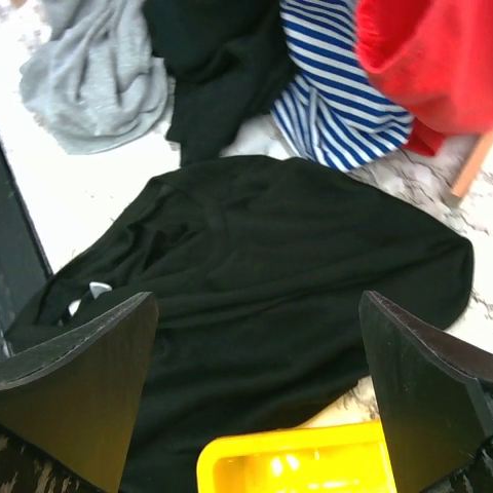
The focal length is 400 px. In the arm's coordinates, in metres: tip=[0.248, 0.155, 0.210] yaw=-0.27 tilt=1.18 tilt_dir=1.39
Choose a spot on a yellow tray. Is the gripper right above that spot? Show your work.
Yellow tray: pixel (335, 459)
Going straight down, the gripper lands at: (308, 336)
Gap right in the image: about 0.013 m
Gap up in the image: about -0.089 m
Image right, in the arm's axes = (cos(yaw), sin(yaw)) = (cos(-0.27), sin(-0.27)) = (0.964, -0.267)
Image up, in the arm's axes = (-sin(yaw), cos(yaw)) = (0.267, 0.964)
Move = gap right * image right + gap up * image up = 0.013 * (0.964, -0.267) + (-0.089) * (0.267, 0.964) = (-0.011, -0.089) m
Goal = tip + move = (0.248, 0.155) + (-0.011, -0.089) = (0.237, 0.066) m
Distance to move = sqrt((-0.011)^2 + (-0.089)^2) = 0.090 m
Lined up (within 0.02 m)? 0.090 >= 0.02, so no
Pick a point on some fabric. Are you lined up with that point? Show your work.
Fabric: pixel (92, 82)
Going straight down, the gripper lands at: (308, 336)
Gap right in the image: about -0.212 m
Gap up in the image: about 0.259 m
Image right, in the arm's axes = (cos(yaw), sin(yaw)) = (cos(-0.27), sin(-0.27)) = (0.964, -0.267)
Image up, in the arm's axes = (-sin(yaw), cos(yaw)) = (0.267, 0.964)
Move = gap right * image right + gap up * image up = -0.212 * (0.964, -0.267) + 0.259 * (0.267, 0.964) = (-0.135, 0.306) m
Goal = tip + move = (0.248, 0.155) + (-0.135, 0.306) = (0.113, 0.461) m
Distance to move = sqrt((-0.135)^2 + 0.306^2) = 0.334 m
Lined up (within 0.02 m)? 0.334 >= 0.02, so no
